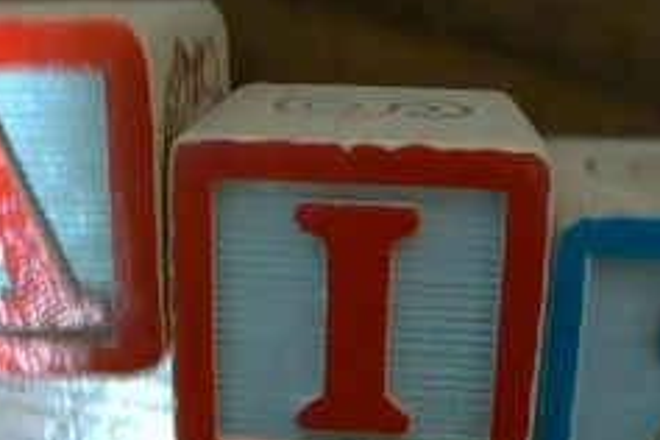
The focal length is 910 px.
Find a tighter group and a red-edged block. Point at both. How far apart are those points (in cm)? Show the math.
Tighter group: at (407, 260), depth ≈ 7.0 cm
Red-edged block: at (357, 193), depth ≈ 6.9 cm
Offset across the image ≈ 0.6 cm
Depth offset = 7.0 - 6.9 = 0.1 cm
Total distance = √(offset across the image² + depth offset²) = √(0.6² + 0.1²) = 0.6 cm
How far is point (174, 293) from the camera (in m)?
0.07
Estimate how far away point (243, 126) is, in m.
0.07
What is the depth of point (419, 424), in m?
0.07
